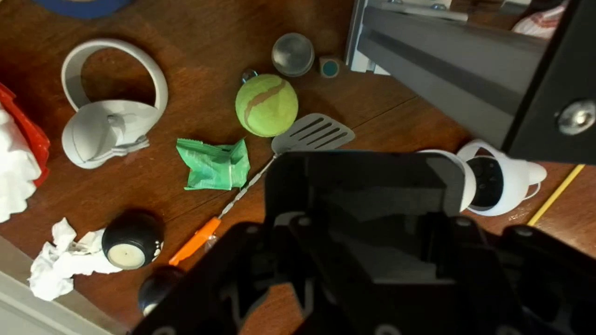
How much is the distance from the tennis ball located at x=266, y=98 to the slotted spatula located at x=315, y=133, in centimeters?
7.9 centimeters or so.

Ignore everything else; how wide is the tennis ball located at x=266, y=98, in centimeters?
It measures about 6.1 centimeters.

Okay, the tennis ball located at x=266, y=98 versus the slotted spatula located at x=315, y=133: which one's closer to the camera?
The tennis ball is in front.

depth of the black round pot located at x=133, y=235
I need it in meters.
Estimated at 0.395 meters.

